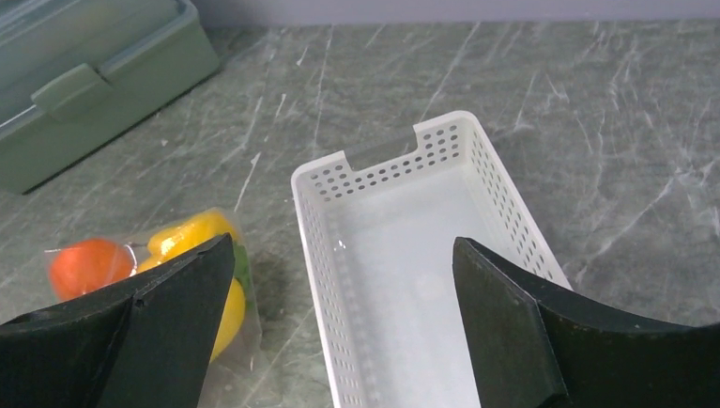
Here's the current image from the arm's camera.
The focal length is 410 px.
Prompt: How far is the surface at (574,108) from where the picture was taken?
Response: 504 millimeters

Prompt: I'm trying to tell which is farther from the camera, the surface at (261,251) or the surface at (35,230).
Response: the surface at (35,230)

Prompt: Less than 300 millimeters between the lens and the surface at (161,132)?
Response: no

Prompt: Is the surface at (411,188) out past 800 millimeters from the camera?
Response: no

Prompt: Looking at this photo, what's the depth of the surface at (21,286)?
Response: 573 millimeters

